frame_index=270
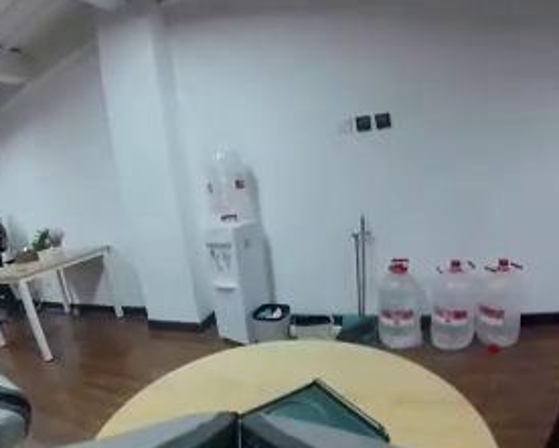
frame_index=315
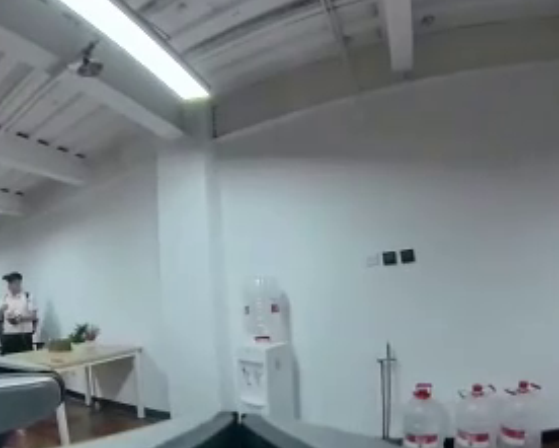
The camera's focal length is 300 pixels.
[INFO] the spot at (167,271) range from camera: 2.2 meters
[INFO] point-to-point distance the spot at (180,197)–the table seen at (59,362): 1.6 meters
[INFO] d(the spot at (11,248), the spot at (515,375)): 6.1 meters
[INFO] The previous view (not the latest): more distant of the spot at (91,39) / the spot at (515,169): the spot at (91,39)
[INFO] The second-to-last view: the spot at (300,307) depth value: 2.0 meters
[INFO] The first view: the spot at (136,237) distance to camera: 2.1 meters
